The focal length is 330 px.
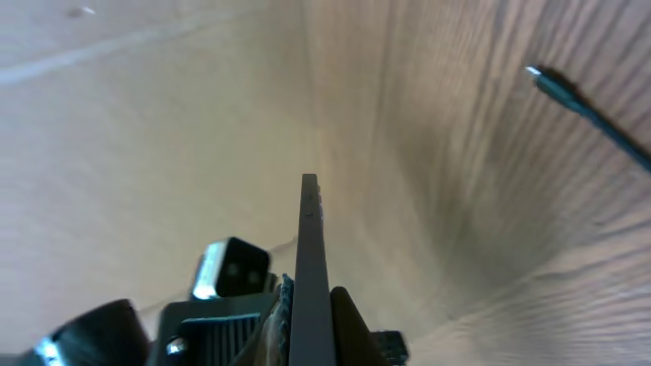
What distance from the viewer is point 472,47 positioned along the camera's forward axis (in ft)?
0.691

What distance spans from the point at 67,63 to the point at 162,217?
0.320 m

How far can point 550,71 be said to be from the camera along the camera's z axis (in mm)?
172

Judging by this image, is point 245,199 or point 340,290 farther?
point 245,199

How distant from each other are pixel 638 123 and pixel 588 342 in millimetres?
172

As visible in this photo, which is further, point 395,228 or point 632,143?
point 395,228

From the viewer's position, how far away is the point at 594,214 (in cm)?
18.7

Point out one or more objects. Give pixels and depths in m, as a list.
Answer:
- phone [310, 244]: 0.100 m

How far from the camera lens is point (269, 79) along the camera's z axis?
474 millimetres

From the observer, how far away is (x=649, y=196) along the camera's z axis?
158 millimetres

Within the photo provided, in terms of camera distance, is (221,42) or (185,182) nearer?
(221,42)

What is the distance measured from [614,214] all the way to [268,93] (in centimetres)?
42.3

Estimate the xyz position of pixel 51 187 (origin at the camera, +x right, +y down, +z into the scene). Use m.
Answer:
(-0.366, 0.008, 0.441)

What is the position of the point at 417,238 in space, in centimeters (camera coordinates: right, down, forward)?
(11.9, 7.1, 41.3)

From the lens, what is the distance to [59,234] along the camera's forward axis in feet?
1.674

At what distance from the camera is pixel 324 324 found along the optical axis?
0.070 metres

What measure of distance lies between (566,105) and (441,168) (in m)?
0.133

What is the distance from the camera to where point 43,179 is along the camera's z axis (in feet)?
1.398
